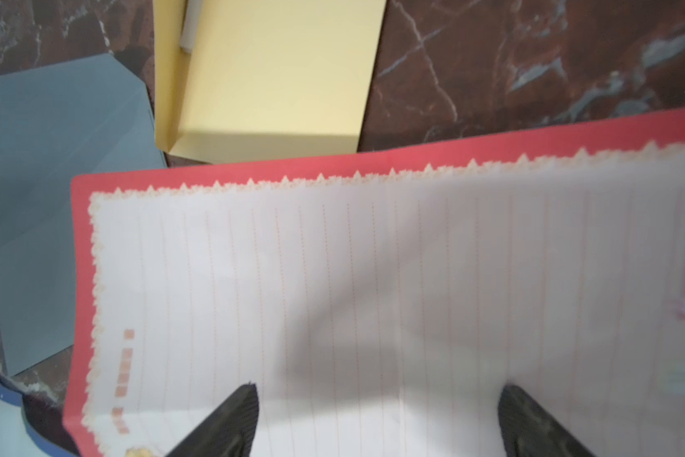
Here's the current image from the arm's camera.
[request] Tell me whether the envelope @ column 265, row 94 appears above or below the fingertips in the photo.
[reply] above
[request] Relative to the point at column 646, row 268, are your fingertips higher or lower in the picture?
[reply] lower
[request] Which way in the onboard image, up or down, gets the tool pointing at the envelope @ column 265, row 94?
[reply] up
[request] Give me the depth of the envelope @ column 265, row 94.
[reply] 0.128m
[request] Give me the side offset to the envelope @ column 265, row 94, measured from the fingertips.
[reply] left by 0.053m
